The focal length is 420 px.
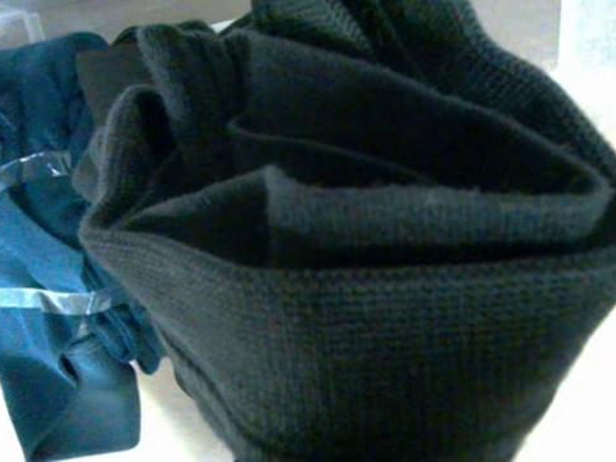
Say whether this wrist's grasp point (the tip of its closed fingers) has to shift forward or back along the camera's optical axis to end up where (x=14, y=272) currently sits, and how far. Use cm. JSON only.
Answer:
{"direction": "forward", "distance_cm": 12.0}

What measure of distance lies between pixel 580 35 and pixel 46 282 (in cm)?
26.5

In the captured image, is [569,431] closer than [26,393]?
Yes

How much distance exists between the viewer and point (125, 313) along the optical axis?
8.91 inches

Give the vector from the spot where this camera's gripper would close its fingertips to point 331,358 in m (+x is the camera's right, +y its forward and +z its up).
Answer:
(-0.002, -0.039, 0.017)

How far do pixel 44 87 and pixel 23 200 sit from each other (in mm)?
53

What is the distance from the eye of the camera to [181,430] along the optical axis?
1.051ft

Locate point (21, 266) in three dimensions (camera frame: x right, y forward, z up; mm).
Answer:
(-139, 209, -17)

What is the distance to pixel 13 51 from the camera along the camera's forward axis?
20.3 centimetres

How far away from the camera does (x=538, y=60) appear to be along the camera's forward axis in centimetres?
16.9

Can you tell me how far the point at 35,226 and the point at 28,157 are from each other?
3.3cm

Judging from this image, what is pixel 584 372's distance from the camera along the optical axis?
200 millimetres

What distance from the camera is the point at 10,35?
0.260m

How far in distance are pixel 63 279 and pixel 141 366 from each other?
7.4 cm

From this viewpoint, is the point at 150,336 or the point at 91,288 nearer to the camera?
the point at 91,288

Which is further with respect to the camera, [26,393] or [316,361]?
[26,393]

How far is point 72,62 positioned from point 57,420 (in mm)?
183

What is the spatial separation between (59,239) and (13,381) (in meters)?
0.105

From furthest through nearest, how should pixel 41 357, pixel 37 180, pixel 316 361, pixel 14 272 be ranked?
1. pixel 41 357
2. pixel 14 272
3. pixel 37 180
4. pixel 316 361

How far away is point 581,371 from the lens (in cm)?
20.1

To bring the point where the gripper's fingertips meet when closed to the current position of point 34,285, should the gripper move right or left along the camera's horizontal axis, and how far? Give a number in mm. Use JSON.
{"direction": "left", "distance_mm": 143}

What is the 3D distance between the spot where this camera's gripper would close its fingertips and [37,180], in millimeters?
171

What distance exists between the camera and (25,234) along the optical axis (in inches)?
7.52

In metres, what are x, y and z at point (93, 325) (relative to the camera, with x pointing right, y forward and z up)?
(-0.110, 0.220, -0.048)

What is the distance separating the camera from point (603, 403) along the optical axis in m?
0.202

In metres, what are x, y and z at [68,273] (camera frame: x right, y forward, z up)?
(-0.110, 0.197, -0.020)

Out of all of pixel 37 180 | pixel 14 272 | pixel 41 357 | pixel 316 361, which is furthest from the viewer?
pixel 41 357
